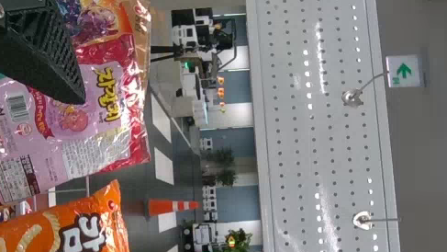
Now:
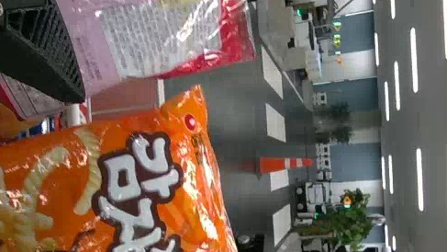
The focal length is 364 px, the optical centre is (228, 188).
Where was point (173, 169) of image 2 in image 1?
[101, 234]
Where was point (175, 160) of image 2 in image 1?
[103, 229]
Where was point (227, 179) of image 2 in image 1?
hidden
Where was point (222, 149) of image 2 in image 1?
hidden
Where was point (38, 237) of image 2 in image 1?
out of view
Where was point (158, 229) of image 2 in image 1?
out of view
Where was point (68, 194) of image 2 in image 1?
out of view
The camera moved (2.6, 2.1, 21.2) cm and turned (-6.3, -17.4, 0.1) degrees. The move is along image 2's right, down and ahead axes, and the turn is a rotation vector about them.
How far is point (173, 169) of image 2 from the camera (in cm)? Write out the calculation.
In image 1: (101, 234)
Lens distortion: small
With the camera's turn undone = (101, 234) rotated by (6.3, 17.4, -0.1) degrees = (217, 192)
Shift in x = 217 − 173 = 44 px
Pixels from centre = 217 − 228 = -11 px
Depth = (focal length × move right − pixels from centre × move ahead) ÷ shift = (364 × 2.6 − (-11) × 21.2) ÷ 44 = (946.4 − (-233.2)) ÷ 44 = 1179.6 ÷ 44 = 26.8 cm
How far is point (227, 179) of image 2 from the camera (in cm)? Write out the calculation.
In image 1: hidden, so can't triangulate
Estimated depth ≈ 344.8 cm
